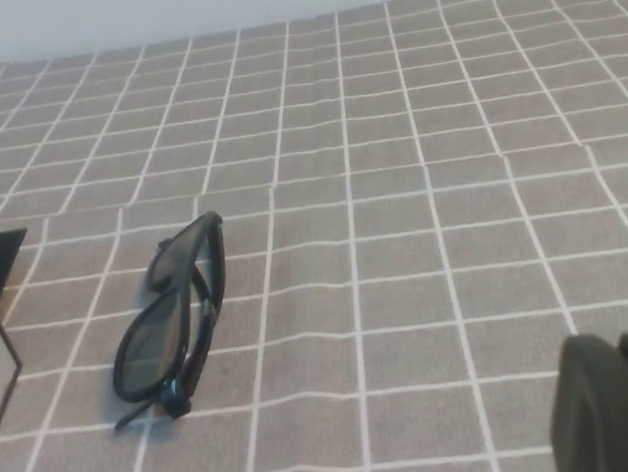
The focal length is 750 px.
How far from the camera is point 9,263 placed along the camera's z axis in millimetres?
406

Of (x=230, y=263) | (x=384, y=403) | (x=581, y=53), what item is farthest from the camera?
(x=581, y=53)

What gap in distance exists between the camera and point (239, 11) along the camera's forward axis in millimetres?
821

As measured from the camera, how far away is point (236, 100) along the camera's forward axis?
664 mm

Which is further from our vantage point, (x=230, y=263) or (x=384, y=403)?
(x=230, y=263)

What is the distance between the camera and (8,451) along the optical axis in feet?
1.16

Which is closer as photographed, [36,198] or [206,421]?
[206,421]

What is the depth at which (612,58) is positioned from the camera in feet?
2.00

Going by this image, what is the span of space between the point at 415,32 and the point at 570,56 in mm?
162

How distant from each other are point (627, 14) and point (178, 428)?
0.56 metres

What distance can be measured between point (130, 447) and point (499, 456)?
16.4 centimetres

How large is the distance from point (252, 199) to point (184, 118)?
17.1 cm

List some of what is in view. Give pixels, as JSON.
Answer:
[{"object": "glasses", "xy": [168, 321]}]

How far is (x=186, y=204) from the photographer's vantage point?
1.716ft

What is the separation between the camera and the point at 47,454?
0.35 meters

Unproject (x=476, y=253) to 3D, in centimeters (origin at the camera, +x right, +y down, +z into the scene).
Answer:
(9.3, 1.0, 42.3)

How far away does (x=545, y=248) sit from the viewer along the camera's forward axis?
16.40 inches

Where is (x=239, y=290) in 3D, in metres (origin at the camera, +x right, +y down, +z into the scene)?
(-0.043, 0.032, 0.430)
